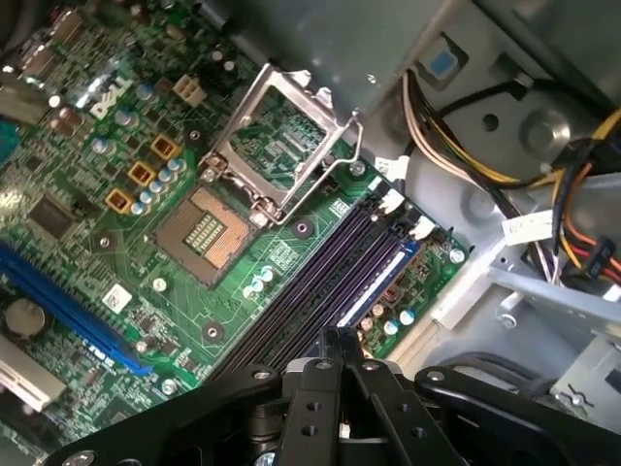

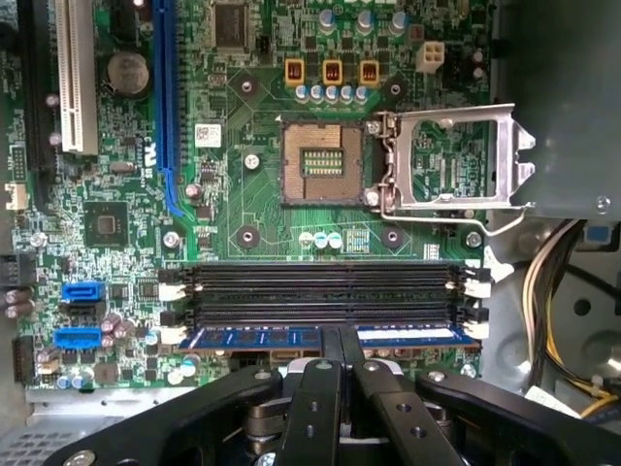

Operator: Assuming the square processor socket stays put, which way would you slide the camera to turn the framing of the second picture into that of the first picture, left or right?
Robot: right
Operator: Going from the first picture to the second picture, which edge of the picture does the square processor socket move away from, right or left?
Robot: left
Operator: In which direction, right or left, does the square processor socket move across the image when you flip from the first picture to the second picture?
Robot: right
